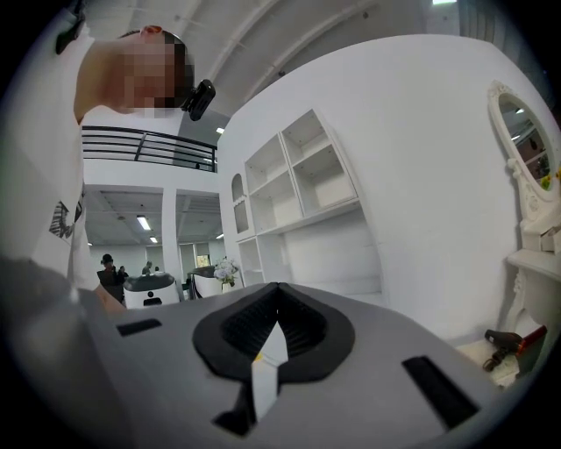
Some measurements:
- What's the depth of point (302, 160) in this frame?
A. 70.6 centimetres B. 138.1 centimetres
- A
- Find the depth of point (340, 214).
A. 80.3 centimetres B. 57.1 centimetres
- A
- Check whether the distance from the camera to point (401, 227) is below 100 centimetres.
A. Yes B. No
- A
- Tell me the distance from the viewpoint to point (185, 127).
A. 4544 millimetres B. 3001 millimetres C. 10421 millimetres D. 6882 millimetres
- B
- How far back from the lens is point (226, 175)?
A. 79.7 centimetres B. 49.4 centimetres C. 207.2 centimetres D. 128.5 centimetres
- C
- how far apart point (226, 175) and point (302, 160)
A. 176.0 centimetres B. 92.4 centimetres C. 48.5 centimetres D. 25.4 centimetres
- A
